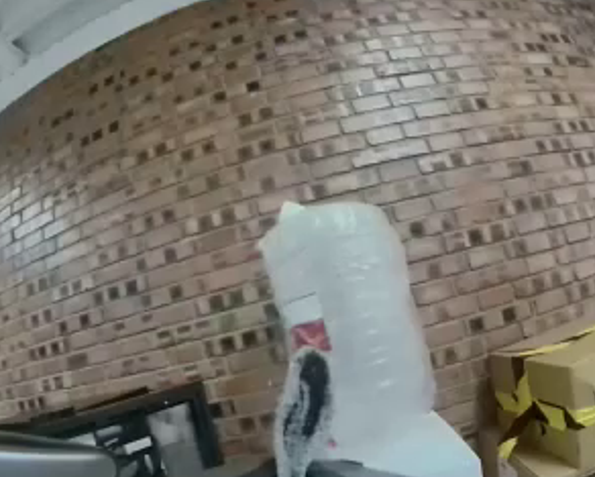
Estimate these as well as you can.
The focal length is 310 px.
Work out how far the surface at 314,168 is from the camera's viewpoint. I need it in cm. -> About 90.3 cm.
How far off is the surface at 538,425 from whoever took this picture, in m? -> Roughly 0.490 m from the viewpoint.
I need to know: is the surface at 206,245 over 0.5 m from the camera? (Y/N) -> Y
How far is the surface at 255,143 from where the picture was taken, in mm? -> 939 mm.
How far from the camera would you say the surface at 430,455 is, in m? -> Its depth is about 0.394 m.
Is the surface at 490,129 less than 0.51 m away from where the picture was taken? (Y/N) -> N
